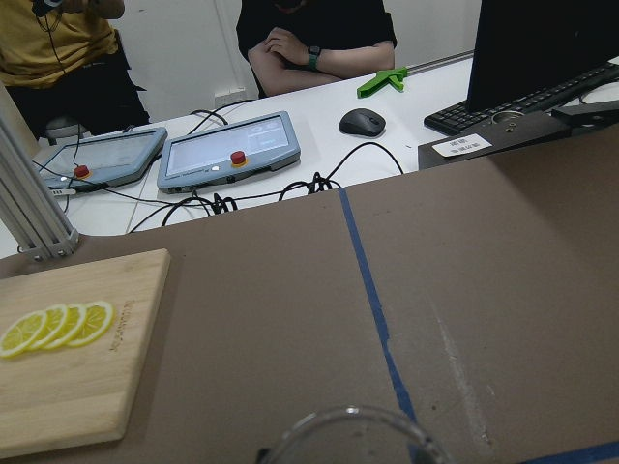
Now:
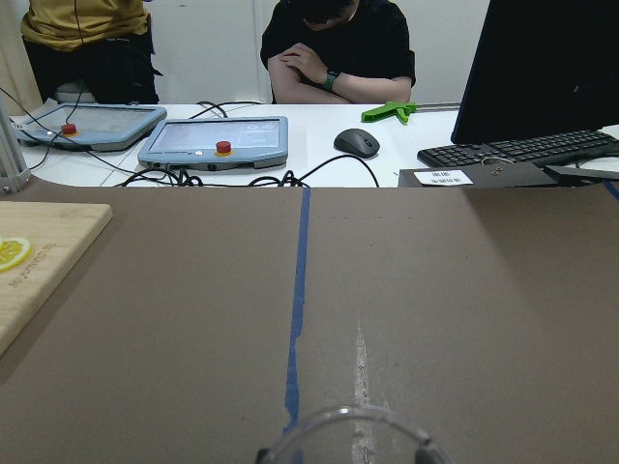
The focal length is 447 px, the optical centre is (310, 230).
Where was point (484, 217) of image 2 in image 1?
[517, 183]
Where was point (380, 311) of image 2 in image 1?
[453, 299]
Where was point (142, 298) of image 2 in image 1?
[232, 334]
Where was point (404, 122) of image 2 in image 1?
[400, 89]
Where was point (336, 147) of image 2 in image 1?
[342, 131]
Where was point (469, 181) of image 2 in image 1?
[488, 143]
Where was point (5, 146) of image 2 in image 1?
[51, 214]
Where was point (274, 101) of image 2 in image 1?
[262, 92]
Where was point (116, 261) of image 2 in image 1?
[193, 303]
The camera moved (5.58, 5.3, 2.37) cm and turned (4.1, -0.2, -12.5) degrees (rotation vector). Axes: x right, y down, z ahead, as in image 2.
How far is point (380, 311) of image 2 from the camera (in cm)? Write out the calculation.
Same point in image 1: (453, 299)
Lens distortion: small
Without the rotation = (453, 299) rotated by (-4.1, 0.2, 12.5) degrees = (435, 362)
Shift in x = 435 - 380 = 55 px
Pixels from centre = 435 - 310 = 125 px
Depth = (focal length * move right - pixels from centre * move ahead) / shift = (447 * 5.58 - 125 * 2.37) / 55 = (2494.26 - 296.25) / 55 = 2198.01 / 55 = 40.0 cm
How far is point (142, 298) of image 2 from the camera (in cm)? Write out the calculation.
Same point in image 1: (232, 334)
Lens distortion: small
Without the rotation = (232, 334) rotated by (-4.1, 0.2, 12.5) degrees = (208, 348)
Shift in x = 208 - 142 = 66 px
Pixels from centre = 208 - 310 = -102 px
Depth = (focal length * move right - pixels from centre * move ahead) / shift = (447 * 5.58 - (-102) * 2.37) / 66 = (2494.26 - (-241.74)) / 66 = 2736 / 66 = 41.5 cm
